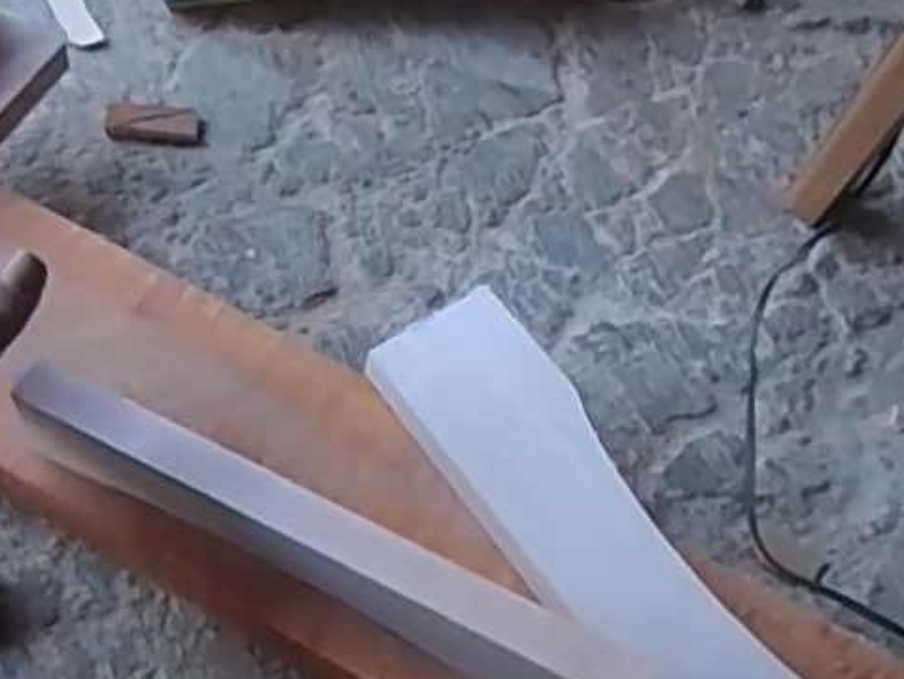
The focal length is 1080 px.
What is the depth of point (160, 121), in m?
0.76
